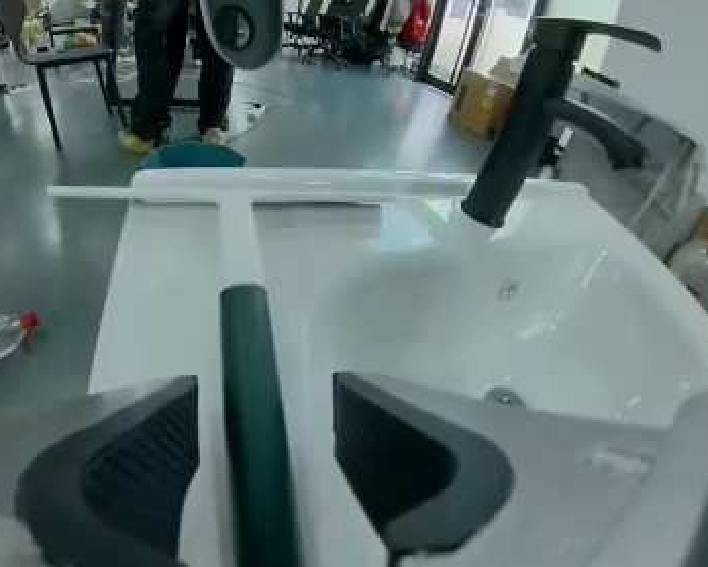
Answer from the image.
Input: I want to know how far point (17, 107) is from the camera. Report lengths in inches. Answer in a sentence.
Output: Seen from the camera, point (17, 107) lies at a depth of 37.6 inches.
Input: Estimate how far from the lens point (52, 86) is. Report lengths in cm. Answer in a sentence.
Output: Measured from the camera, point (52, 86) is 124.1 centimetres away.
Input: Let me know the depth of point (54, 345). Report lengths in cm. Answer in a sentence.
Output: From the viewpoint of this photo, point (54, 345) is 44.6 centimetres away.
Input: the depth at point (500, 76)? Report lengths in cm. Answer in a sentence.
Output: Point (500, 76) lies at roughly 221.1 centimetres from the camera.
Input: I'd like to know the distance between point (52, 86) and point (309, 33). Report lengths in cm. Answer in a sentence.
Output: The direct distance between point (52, 86) and point (309, 33) works out to 327.5 centimetres.
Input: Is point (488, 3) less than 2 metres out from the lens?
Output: No
